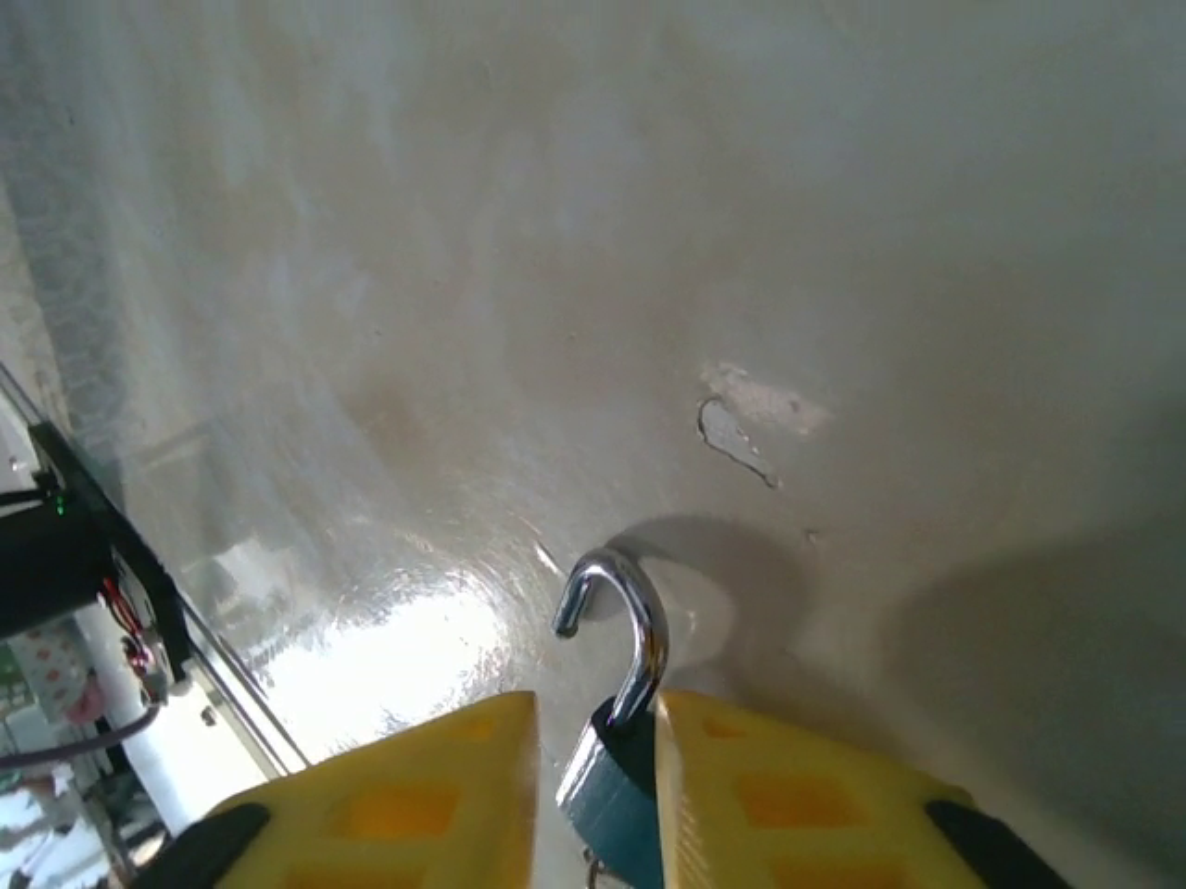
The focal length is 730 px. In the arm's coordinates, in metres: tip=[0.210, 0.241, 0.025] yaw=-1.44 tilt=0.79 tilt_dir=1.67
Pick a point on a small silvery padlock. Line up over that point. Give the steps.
Small silvery padlock: at (606, 786)
Spot straight below the gripper: (649, 688)
Offset right in the picture ≈ -0.001 m
Offset up in the picture ≈ -0.015 m
Picture right, in the arm's axes = (cos(yaw), sin(yaw)) = (cos(-1.44), sin(-1.44)) = (0.130, -0.991)
Picture up, in the arm's axes = (-sin(yaw), cos(yaw)) = (0.991, 0.130)
Move = offset right · picture right + offset up · picture up = -0.001 · (0.130, -0.991) + (-0.015) · (0.991, 0.130) = (-0.015, -0.001) m
Target = tip + move = (0.210, 0.241) + (-0.015, -0.001) = (0.195, 0.240) m
Distance to move = √((-0.015)² + (-0.001)²) = 0.015 m
Lined up before the move (within 0.02 m)? 0.015 < 0.02, so yes
